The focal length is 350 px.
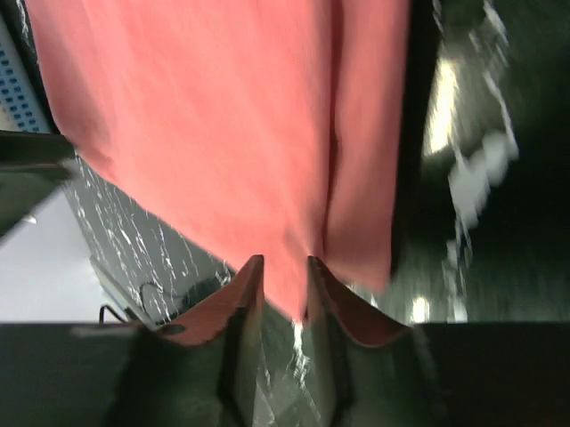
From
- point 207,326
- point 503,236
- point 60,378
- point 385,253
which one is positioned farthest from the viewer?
point 385,253

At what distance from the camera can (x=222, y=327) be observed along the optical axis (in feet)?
0.245

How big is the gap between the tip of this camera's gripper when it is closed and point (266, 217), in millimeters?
21

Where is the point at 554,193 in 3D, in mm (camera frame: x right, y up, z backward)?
(69, 6, -89)

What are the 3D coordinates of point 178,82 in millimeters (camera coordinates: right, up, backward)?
(-46, 56, -145)

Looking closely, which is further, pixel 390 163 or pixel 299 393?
pixel 299 393

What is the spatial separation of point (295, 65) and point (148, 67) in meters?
0.083

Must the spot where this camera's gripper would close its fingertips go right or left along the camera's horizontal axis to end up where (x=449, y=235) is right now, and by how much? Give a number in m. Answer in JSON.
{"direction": "right", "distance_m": 0.056}

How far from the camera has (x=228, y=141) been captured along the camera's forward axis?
0.145 meters

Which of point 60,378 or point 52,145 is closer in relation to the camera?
point 60,378

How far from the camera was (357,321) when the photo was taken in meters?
0.079

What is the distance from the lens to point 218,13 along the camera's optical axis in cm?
11.2

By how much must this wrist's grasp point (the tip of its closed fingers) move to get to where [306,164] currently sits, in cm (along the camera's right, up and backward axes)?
(0.8, 3.8, 2.9)

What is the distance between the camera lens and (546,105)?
8.3 centimetres

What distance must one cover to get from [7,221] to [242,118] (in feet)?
0.582

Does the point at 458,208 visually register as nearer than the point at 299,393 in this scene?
Yes

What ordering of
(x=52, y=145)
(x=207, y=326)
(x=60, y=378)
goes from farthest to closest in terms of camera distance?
(x=52, y=145) > (x=207, y=326) > (x=60, y=378)

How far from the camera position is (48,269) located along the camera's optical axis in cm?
74.8

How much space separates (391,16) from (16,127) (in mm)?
528

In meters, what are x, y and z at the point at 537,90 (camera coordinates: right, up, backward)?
(0.060, 0.031, -0.083)

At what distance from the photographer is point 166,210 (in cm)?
21.3

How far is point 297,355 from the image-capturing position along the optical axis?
23.5 cm

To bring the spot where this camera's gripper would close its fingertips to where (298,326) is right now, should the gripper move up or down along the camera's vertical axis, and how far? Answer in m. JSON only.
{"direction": "down", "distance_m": 0.048}

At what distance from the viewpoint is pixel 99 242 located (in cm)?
61.7

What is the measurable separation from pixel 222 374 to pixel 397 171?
8.9 centimetres

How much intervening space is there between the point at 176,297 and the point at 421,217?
334mm
